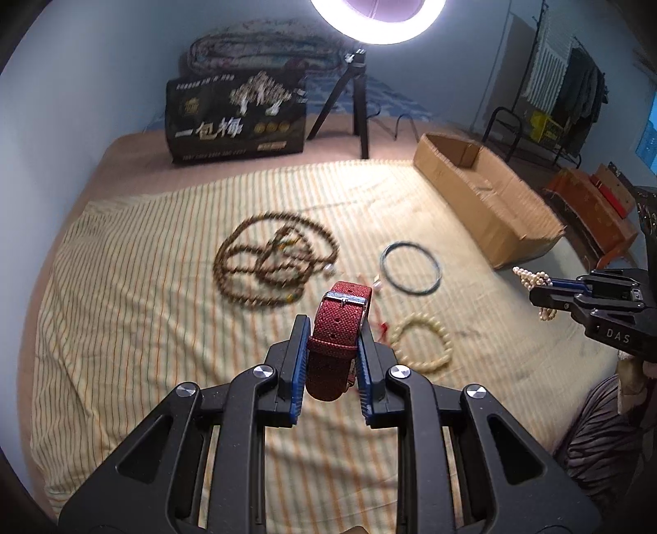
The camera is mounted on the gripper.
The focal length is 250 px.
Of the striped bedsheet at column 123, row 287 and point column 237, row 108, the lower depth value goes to the striped bedsheet at column 123, row 287.
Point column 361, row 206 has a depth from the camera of 326 mm.
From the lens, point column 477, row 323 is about 230 mm away.
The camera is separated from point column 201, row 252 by 247 mm.
